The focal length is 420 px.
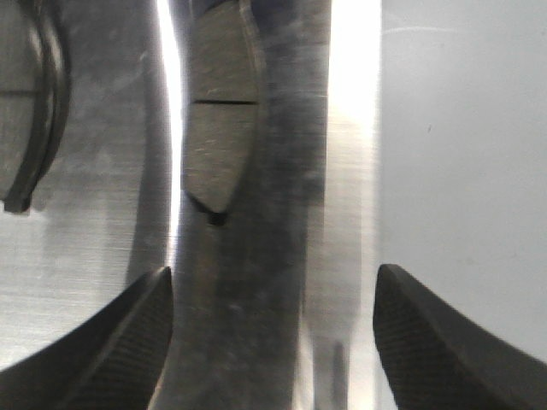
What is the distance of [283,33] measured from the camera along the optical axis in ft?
0.687

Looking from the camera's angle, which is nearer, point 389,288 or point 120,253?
point 389,288

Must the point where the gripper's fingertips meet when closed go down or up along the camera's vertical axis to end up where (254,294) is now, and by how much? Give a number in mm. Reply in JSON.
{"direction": "down", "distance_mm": 22}

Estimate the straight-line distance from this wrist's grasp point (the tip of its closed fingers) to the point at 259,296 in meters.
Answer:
0.095

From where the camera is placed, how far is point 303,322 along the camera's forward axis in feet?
0.689

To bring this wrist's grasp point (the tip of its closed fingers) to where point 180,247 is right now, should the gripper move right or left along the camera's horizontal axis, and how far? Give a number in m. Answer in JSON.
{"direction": "left", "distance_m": 0.048}

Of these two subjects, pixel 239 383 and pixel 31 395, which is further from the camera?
pixel 239 383

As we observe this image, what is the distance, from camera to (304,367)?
0.209 metres

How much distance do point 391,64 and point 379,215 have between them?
0.247 ft

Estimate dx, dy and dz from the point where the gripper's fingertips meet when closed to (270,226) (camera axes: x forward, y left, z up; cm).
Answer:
(9.1, 0.2, 1.2)

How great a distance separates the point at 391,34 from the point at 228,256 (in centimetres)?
13.7

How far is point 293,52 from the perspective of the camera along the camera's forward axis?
0.210m

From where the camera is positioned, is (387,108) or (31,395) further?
(387,108)

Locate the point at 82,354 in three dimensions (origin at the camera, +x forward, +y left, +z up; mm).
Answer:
(74, 33, -28)

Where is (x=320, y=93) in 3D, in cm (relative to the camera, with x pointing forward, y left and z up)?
(20.9, -2.3, 4.9)

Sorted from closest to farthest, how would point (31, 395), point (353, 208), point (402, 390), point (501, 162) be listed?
point (31, 395)
point (402, 390)
point (353, 208)
point (501, 162)

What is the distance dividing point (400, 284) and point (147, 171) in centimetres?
15.5

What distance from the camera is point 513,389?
63 mm

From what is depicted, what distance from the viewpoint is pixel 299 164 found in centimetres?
21.0

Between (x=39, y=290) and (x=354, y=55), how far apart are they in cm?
20.4

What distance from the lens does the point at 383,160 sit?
208 mm

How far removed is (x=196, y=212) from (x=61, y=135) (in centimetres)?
8.2

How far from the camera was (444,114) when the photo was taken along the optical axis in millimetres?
926

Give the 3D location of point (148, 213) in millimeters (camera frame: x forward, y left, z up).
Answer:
(219, 65, -11)

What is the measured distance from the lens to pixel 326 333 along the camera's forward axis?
0.684 feet

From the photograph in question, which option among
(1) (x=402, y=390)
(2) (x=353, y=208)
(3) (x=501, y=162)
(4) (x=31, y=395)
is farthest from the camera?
(3) (x=501, y=162)

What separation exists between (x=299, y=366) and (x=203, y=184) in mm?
101
